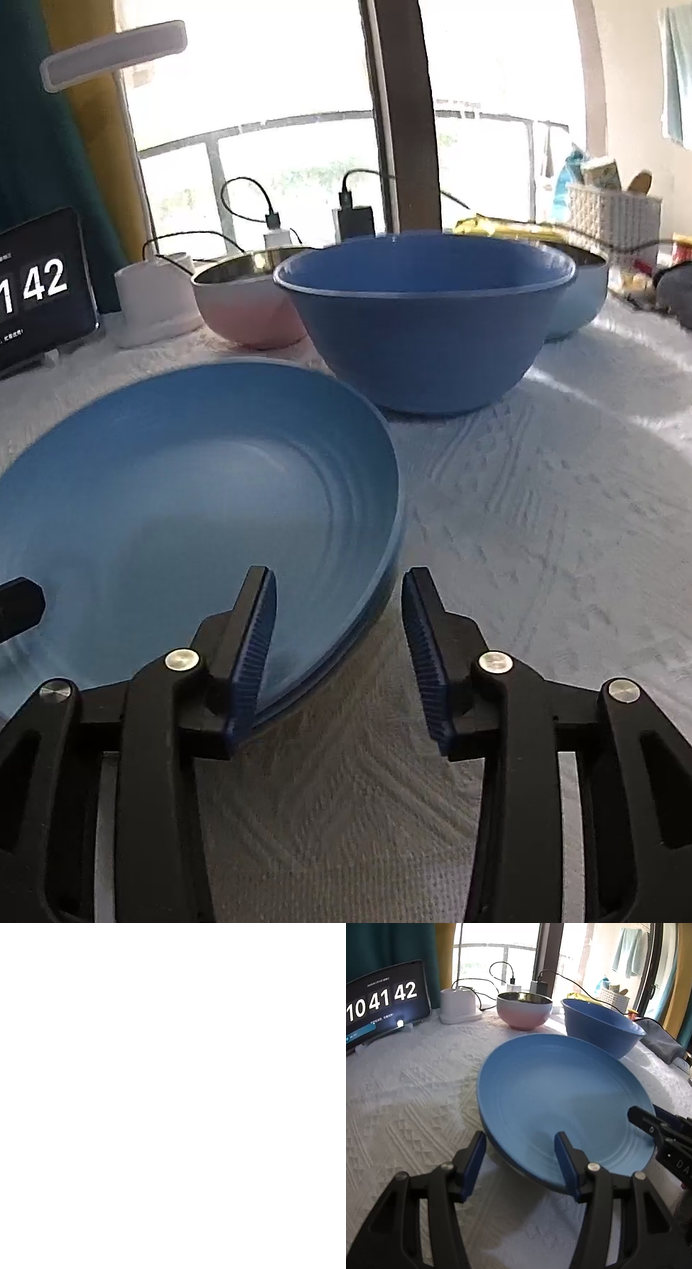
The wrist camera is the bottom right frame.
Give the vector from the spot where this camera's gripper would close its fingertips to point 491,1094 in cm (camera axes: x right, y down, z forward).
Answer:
(-2.6, -3.5, 2.0)

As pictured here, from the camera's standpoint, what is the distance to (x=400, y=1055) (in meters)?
0.219

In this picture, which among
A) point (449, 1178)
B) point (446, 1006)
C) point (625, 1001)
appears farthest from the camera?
point (625, 1001)

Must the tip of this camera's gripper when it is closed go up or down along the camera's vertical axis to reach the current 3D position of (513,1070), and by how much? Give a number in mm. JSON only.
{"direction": "up", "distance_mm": 62}

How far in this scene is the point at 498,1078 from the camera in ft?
0.547

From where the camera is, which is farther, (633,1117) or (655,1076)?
(655,1076)

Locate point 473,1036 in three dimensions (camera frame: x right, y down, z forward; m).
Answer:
(-0.085, -0.111, 0.282)

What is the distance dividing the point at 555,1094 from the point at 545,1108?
26 mm

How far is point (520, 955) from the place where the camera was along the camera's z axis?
1.441 meters

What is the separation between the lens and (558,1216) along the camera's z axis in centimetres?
10.0

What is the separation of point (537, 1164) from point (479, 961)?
2.071 m

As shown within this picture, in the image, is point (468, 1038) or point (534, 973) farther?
point (534, 973)

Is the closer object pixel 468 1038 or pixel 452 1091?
pixel 452 1091

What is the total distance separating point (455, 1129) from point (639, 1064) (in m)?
0.377

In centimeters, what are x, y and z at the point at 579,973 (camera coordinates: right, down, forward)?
(85.3, -170.3, 169.4)

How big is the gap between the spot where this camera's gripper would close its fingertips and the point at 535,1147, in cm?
1.8

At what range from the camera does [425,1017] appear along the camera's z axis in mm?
305

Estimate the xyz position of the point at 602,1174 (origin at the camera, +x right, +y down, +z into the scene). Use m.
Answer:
(0.042, 0.040, 0.067)

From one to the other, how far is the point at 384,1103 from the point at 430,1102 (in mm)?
68

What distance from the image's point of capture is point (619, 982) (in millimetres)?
1545

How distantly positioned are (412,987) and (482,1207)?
440 millimetres

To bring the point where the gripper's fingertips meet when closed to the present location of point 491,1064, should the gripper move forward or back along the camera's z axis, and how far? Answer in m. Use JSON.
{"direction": "forward", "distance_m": 0.034}

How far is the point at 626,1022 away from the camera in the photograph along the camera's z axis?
0.262 metres

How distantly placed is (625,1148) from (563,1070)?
124mm

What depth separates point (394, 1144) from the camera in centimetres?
12.0

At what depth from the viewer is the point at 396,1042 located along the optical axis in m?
0.247

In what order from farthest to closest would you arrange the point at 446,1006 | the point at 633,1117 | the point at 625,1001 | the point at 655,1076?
1. the point at 625,1001
2. the point at 446,1006
3. the point at 655,1076
4. the point at 633,1117
